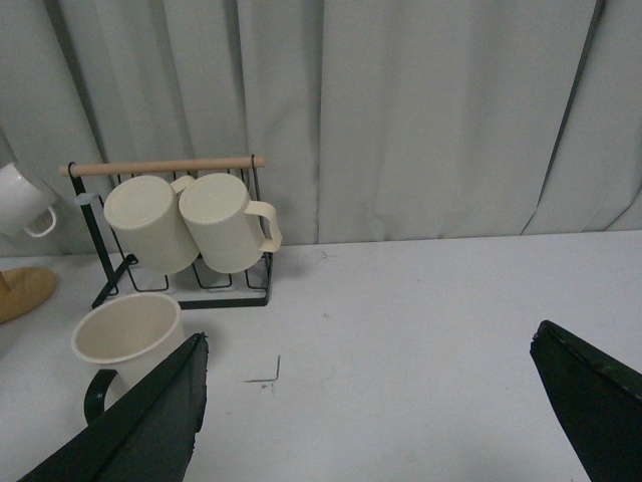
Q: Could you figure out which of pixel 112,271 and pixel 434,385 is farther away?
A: pixel 112,271
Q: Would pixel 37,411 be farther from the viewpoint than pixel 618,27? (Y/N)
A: N
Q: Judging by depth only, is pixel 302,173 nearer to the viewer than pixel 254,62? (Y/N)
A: N
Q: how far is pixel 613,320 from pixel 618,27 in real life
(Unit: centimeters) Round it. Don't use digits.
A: thirty-four centimetres
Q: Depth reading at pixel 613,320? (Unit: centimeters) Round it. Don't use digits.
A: forty-eight centimetres
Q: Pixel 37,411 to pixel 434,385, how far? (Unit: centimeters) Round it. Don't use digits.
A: thirty-nine centimetres
